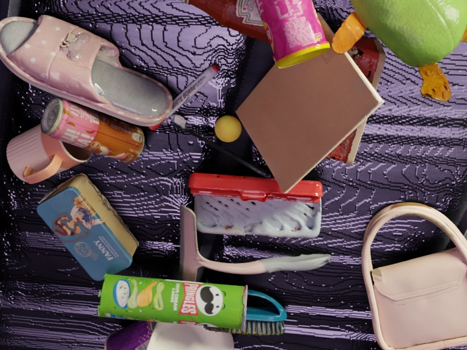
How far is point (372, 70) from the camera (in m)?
0.817
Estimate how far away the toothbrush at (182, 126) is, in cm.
92.1
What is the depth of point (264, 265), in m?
0.974
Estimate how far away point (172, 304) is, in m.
0.960
